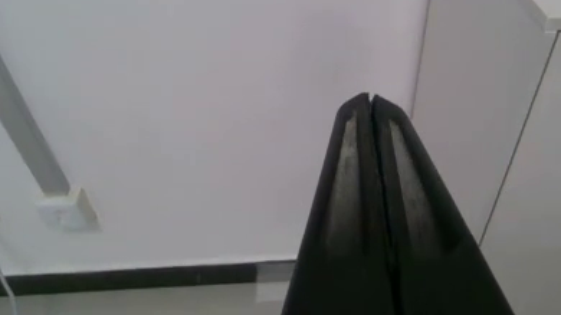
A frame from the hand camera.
* **point [229, 71] range from camera:** 0.54m
* **depth at point [278, 147]:** 0.62m
* **viewer distance to point [463, 137]:** 0.40m
* **point [512, 56]-point [425, 102] closer to camera:** point [512, 56]
